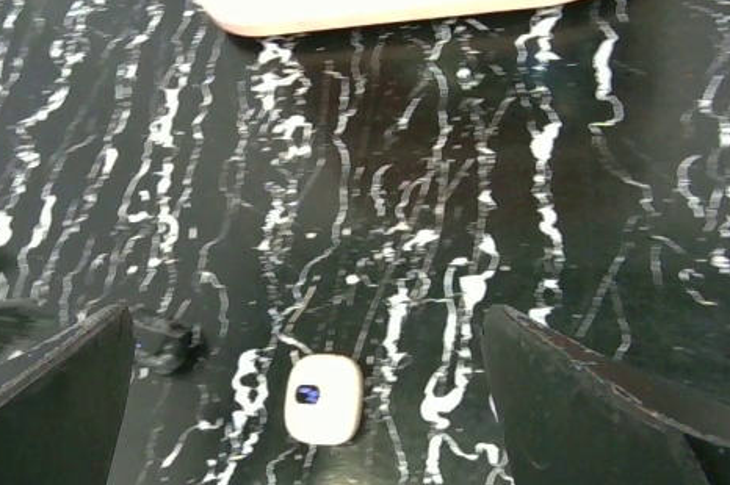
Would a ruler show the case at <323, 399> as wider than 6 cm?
nope

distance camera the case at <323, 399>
36.5 cm

